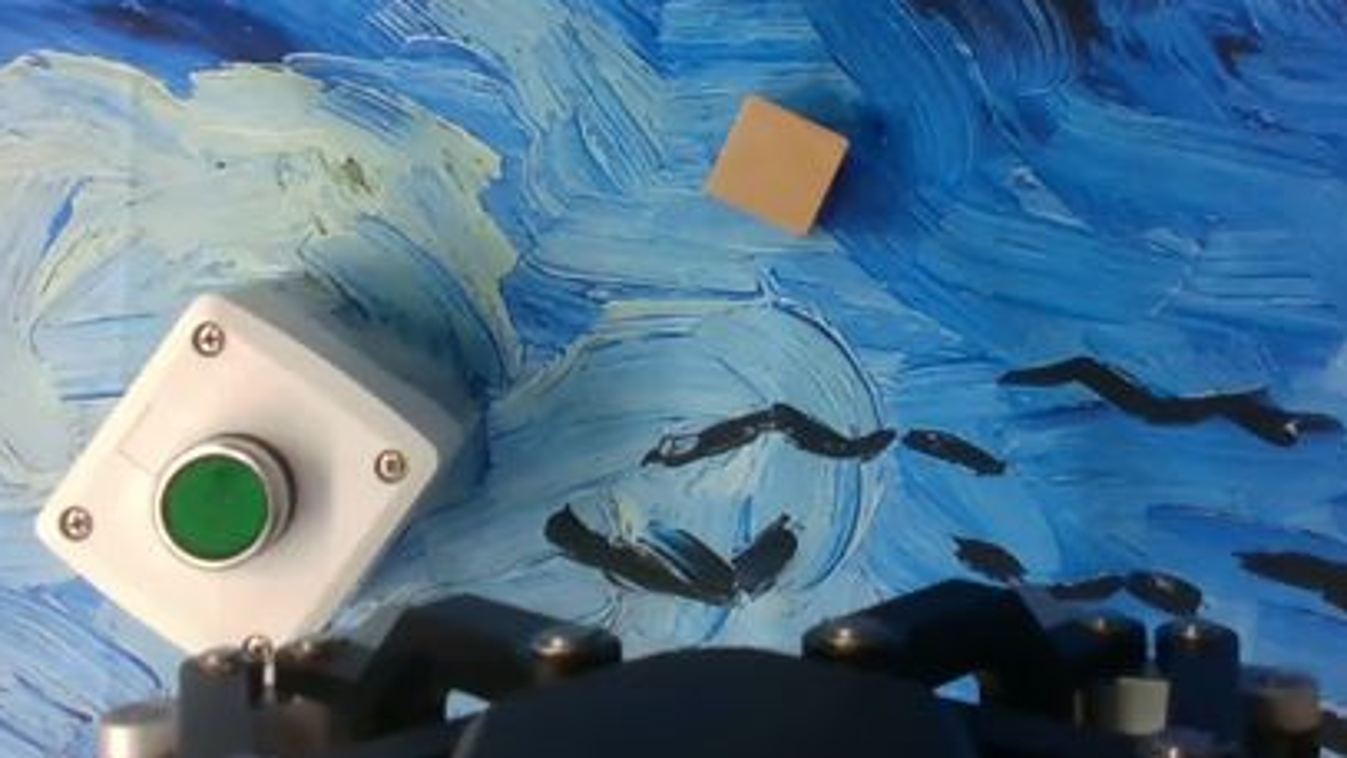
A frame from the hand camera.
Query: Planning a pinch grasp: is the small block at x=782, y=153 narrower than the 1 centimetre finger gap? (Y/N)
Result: N.
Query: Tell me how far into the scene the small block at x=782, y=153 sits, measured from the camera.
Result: ~39.8 centimetres.
